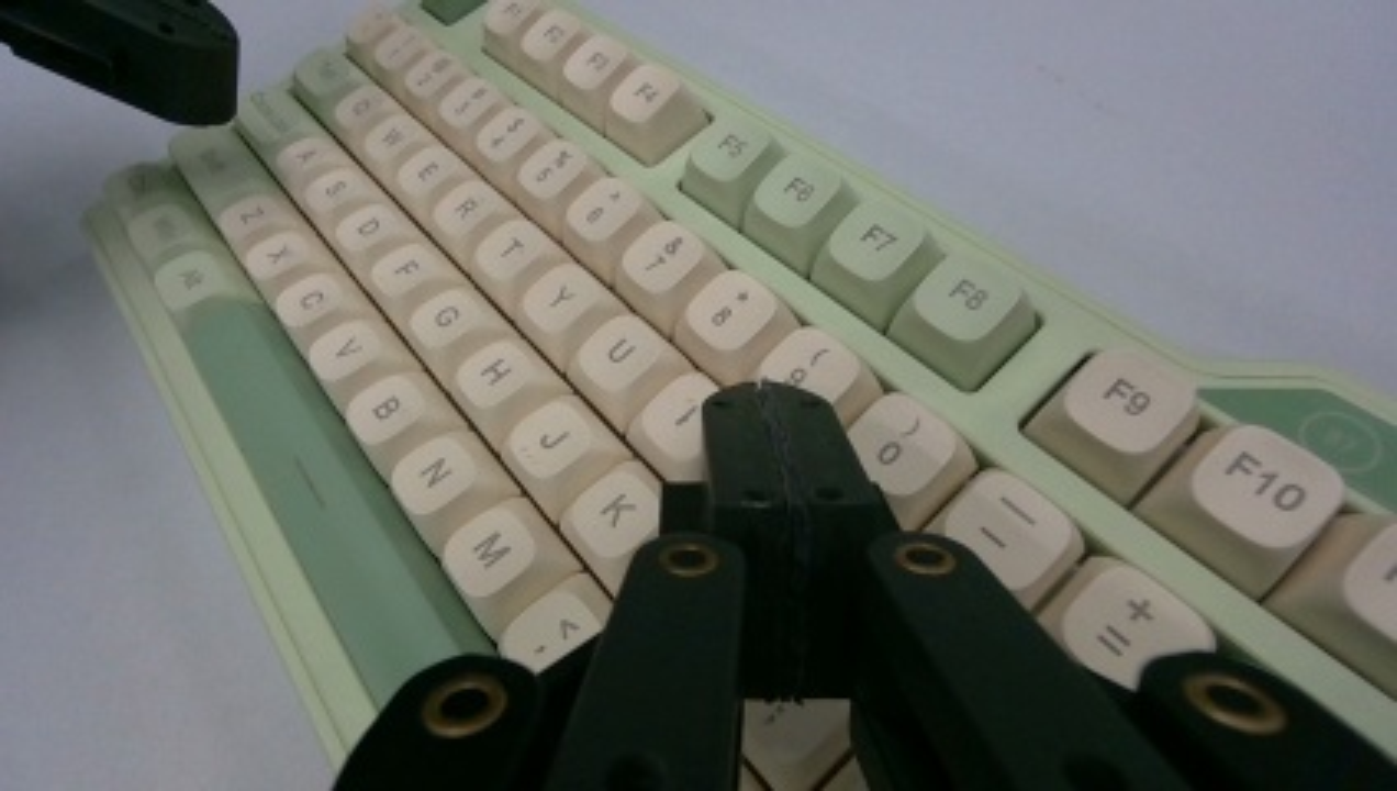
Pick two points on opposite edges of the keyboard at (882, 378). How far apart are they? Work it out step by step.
True size ~ 22.1 cm
Edge pixels: (156, 381), (1339, 377)
Size in the image = sqrt((1339 - 156)**2 + (381 - 377)**2) = 1183 px
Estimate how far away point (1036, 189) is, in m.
0.177
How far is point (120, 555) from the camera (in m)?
0.158
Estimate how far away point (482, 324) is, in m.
0.139
